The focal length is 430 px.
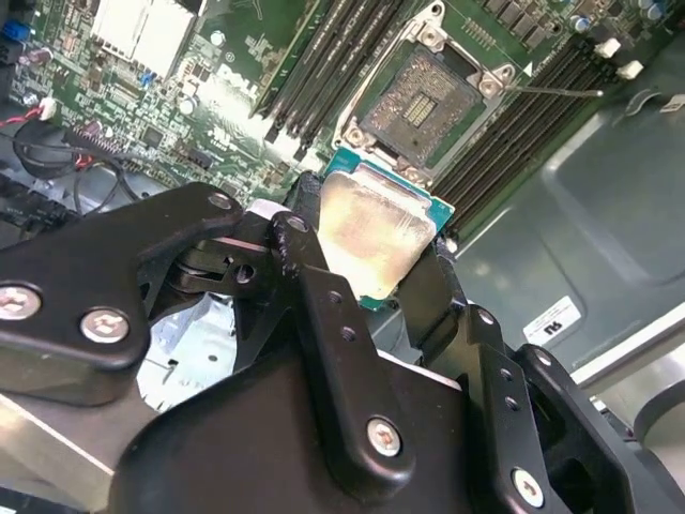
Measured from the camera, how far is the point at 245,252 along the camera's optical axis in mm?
104

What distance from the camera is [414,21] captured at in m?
0.235

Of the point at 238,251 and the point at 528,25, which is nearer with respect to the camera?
the point at 238,251

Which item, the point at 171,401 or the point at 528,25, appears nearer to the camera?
the point at 528,25

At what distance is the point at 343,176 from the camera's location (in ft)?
0.444

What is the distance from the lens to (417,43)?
9.44 inches

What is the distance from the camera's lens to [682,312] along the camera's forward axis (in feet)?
0.524

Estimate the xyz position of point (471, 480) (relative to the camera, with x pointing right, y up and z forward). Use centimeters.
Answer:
(2.2, -3.7, 7.0)

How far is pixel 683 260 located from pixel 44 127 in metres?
0.359

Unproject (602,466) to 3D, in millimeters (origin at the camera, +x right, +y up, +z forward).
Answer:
(53, -43, 86)

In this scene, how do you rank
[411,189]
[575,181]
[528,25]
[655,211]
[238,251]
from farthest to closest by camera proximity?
[575,181] > [528,25] > [655,211] > [411,189] > [238,251]

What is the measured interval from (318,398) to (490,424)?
33 millimetres

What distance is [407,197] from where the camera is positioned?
140 mm

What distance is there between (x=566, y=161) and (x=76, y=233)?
0.923 feet

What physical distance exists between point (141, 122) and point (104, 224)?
0.740ft

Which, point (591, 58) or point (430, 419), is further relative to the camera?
point (591, 58)

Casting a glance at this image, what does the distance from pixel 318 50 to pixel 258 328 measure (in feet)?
0.645

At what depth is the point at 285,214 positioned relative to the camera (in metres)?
0.115

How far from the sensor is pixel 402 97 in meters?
0.256

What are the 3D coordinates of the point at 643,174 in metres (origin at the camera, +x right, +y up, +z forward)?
(0.156, 0.042, 0.216)

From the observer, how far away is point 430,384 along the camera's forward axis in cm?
8.8

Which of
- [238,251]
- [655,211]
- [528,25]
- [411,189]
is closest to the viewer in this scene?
[238,251]
